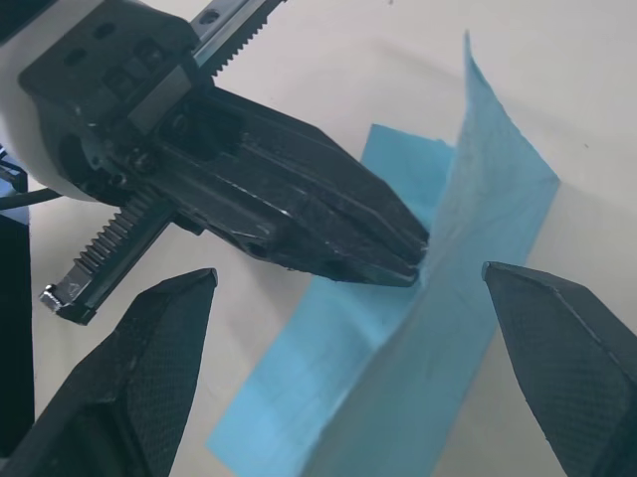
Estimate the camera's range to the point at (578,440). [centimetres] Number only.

6.4

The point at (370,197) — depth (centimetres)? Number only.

8.4

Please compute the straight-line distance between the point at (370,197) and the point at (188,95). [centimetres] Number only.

5.6

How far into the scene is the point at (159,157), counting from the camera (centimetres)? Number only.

9.7

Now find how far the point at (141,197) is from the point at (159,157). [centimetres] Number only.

1.4

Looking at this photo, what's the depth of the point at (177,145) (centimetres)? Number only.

9.9

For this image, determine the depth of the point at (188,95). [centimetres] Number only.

10.2

